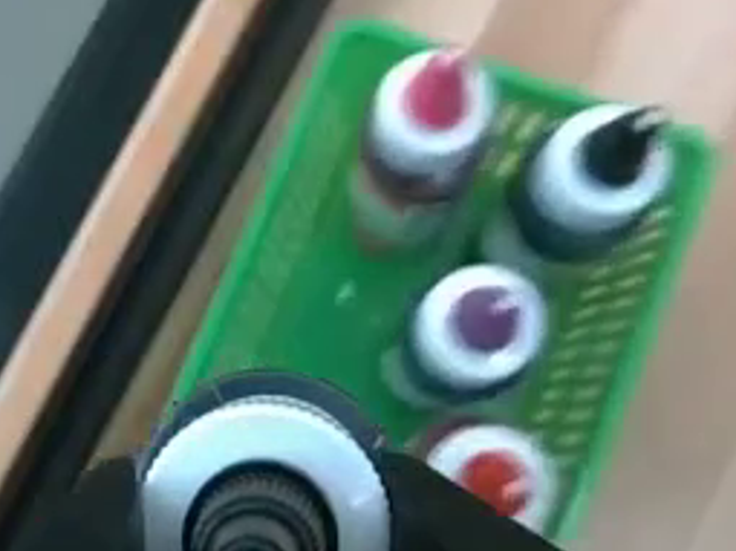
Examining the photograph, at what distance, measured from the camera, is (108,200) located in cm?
32.0

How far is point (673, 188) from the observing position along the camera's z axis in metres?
0.278

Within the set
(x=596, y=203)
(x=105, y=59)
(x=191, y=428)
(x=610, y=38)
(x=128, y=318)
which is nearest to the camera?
(x=191, y=428)

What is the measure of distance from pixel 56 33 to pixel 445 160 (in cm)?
109.1

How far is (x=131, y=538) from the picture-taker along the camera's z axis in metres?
0.080

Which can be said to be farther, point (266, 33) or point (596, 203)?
point (266, 33)

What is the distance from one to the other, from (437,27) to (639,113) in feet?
0.437

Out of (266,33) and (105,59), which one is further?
(105,59)

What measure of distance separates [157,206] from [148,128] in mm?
31

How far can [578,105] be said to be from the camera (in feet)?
0.895

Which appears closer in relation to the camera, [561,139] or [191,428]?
[191,428]

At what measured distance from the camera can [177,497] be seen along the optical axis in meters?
0.089

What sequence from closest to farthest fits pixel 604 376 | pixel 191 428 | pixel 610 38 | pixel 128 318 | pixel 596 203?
pixel 191 428, pixel 596 203, pixel 604 376, pixel 128 318, pixel 610 38

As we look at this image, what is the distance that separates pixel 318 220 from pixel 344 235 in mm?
14

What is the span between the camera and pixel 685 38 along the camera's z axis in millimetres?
344

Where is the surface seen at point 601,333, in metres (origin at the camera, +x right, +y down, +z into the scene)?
(0.061, 0.016, 0.270)

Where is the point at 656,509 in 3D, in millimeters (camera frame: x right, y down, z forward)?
(88, 74, 313)

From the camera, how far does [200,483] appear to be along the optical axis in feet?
0.294

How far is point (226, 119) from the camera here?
0.314 meters

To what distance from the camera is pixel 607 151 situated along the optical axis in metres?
0.227

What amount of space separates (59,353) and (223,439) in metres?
0.230

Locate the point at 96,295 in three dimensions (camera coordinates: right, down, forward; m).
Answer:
(-0.092, 0.007, 0.306)
